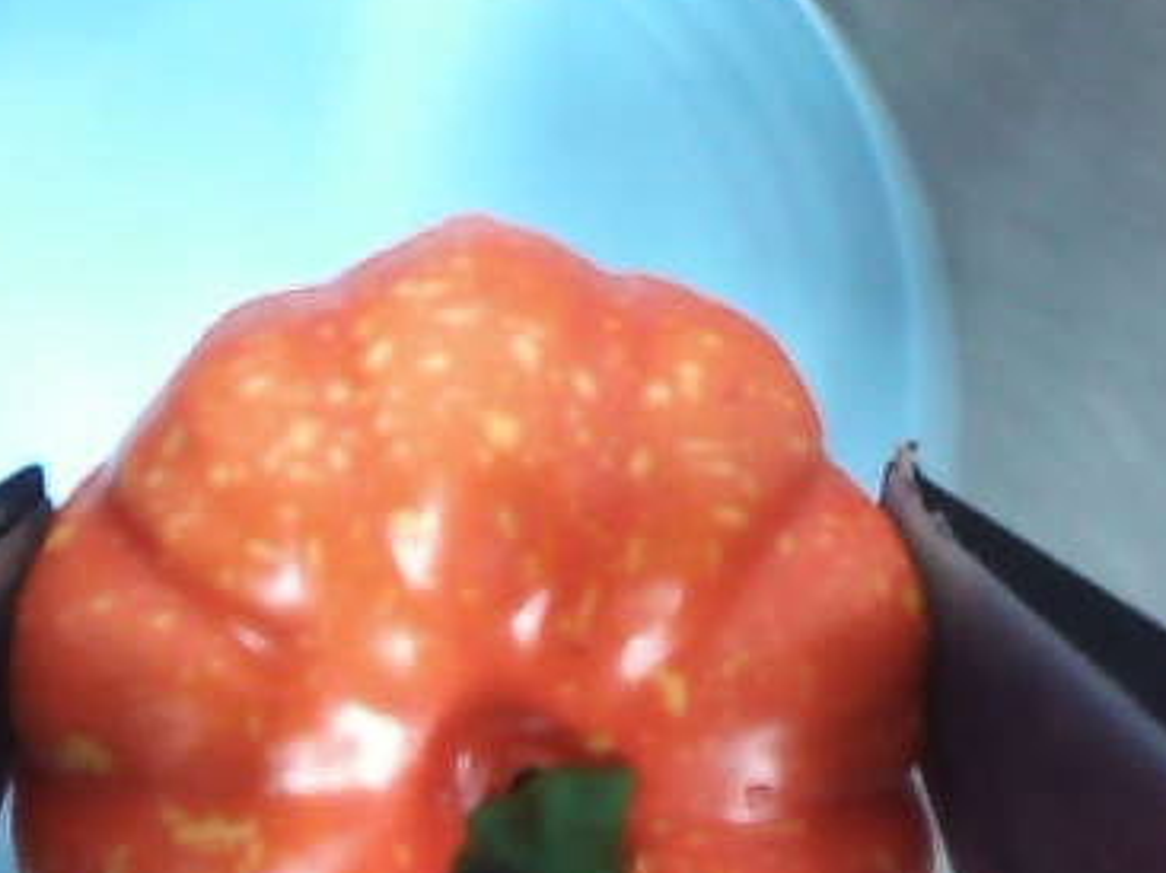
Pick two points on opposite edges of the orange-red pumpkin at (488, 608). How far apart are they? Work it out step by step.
True size ~ 7.0 cm
Opposite edges: (20, 608), (922, 608)
Size in pixels = 922 - 20 = 902 px
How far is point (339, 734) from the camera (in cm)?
9.6
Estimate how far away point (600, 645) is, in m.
0.10
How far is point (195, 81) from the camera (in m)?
0.25
